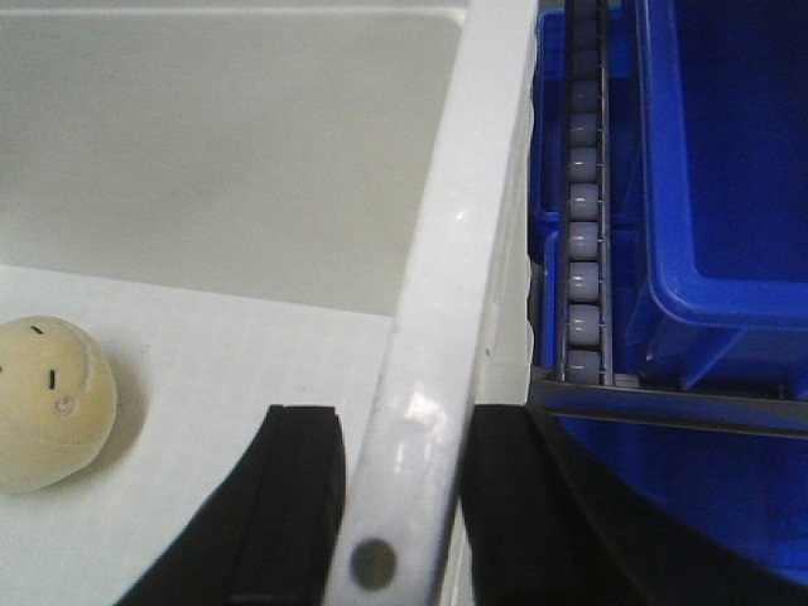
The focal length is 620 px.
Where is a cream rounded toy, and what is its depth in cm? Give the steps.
Pixel: (51, 404)
Endpoints: (59, 318), (59, 481)
Span in the image = 481 - 318 = 163 px
Actual span ≈ 8.5 cm
Depth = focal length · actual span / span in the image = 620 · 8.5 / 163 = 32.3 cm
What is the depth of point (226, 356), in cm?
36.1
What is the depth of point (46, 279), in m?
0.407
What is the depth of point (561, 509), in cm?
8.5
